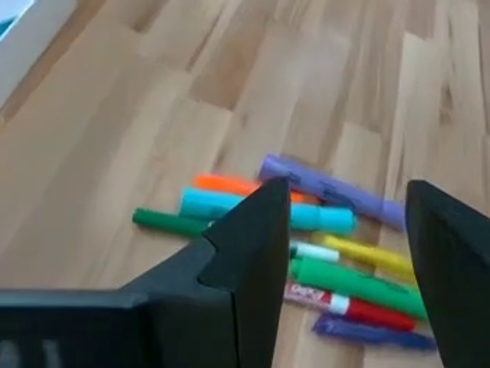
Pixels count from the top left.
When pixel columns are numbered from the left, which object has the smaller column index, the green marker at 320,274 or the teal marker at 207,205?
The teal marker.
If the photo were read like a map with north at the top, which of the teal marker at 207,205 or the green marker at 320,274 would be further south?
The green marker.
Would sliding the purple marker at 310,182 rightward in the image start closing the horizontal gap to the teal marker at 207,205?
No.
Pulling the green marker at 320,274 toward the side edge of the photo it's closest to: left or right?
Right.
